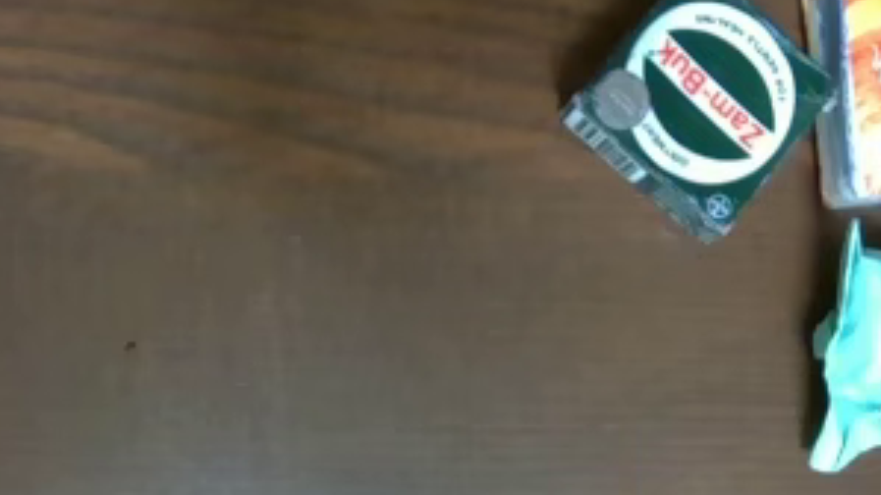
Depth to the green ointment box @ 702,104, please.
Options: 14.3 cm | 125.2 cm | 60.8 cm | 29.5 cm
29.5 cm
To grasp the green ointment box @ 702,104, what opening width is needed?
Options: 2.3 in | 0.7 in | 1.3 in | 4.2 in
2.3 in
